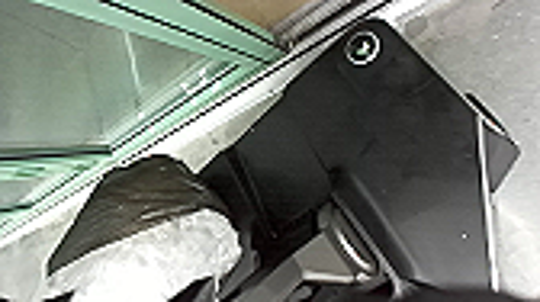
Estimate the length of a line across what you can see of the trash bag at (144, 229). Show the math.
Physical size ~ 23.2 cm
Endpoints: (72, 229), (233, 229)
Size in pixels = 233 - 72 = 161 px
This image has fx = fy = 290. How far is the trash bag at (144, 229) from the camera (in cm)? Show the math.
Depth = focal length * physical size / size in pixels = 290 * 23.2 / 161 = 41.8 cm
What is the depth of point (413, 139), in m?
0.49
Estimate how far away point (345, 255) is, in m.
0.43
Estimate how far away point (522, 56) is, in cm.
59.1
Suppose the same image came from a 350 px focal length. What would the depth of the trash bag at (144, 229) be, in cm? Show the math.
Depth = focal length * physical size / size in pixels = 350 * 23.2 / 161 = 50.4 cm
